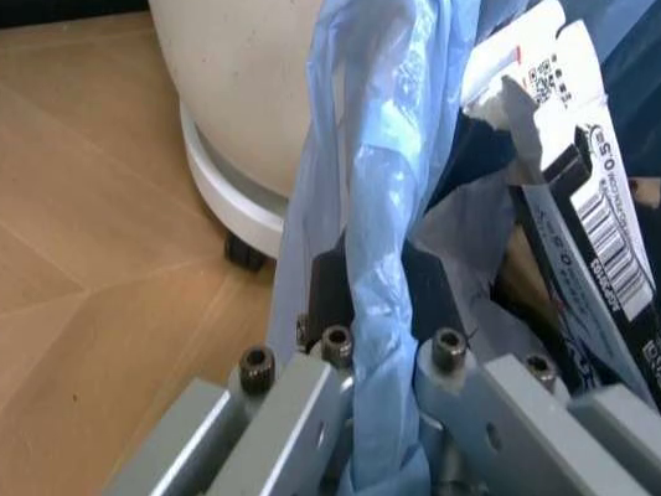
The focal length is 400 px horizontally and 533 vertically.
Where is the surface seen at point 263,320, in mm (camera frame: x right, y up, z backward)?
(-86, -70, -524)

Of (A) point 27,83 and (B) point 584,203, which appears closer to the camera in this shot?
(B) point 584,203

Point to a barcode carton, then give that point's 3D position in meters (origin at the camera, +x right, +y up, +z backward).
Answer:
(588,191), at (0.093, 0.015, -0.143)

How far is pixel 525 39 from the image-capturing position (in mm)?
139

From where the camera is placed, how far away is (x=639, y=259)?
14.9 centimetres

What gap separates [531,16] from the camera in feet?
0.457

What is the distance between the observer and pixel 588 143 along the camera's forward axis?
0.142m

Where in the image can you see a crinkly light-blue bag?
(377, 130)

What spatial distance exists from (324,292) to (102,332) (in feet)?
1.575

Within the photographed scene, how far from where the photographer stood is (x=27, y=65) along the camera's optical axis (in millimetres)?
688

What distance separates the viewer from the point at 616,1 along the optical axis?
0.161 meters

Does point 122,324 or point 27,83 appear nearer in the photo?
point 122,324

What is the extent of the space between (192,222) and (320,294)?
508mm

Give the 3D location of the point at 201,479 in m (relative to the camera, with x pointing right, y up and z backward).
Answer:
(-0.024, -0.033, -0.076)

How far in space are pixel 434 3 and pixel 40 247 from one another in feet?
1.988

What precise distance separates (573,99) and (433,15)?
0.248 ft

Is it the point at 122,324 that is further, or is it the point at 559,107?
the point at 122,324

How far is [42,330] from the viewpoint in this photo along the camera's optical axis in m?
0.491

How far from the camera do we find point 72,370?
1.553 ft
